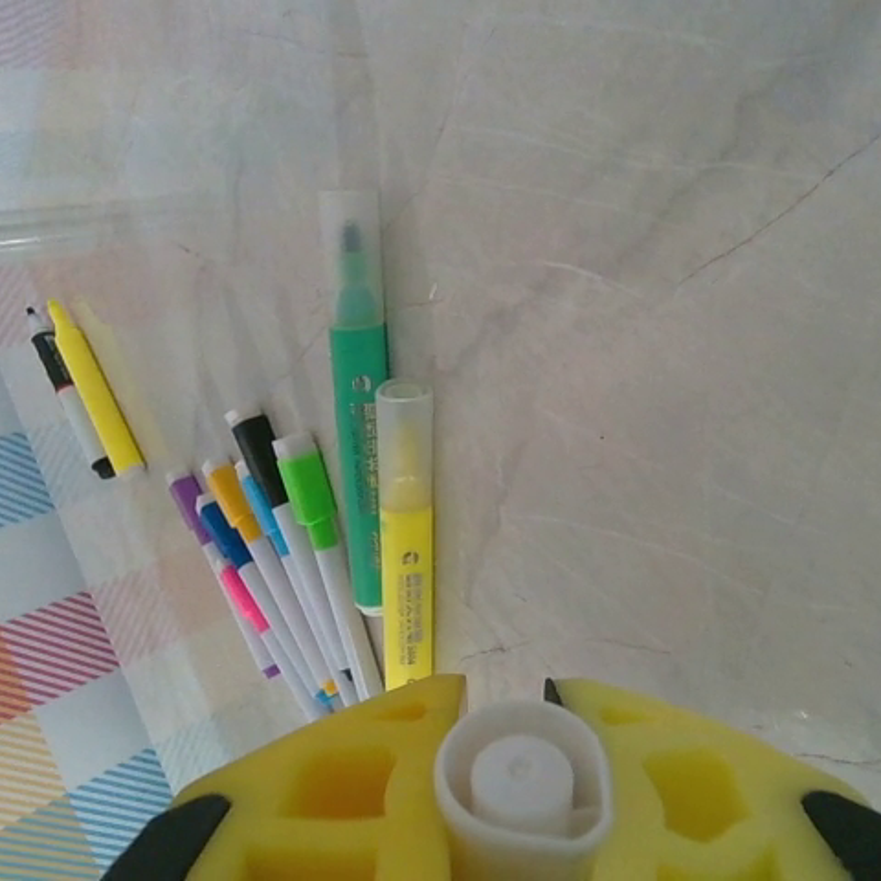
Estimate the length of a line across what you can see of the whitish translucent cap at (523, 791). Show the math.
Actual span ≈ 1.5 cm
Endpoints: (435, 791), (610, 791)
Span in the image = 610 - 435 = 175 px
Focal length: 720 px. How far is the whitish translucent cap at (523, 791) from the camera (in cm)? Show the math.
Depth = focal length × actual span / span in the image = 720 × 1.5 / 175 = 6.2 cm
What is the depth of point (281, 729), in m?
0.39
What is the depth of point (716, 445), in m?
0.14
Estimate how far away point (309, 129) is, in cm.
20.0
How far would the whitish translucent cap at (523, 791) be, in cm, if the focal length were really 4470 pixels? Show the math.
Depth = focal length × actual span / span in the image = 4470 × 1.5 / 175 = 38.3 cm
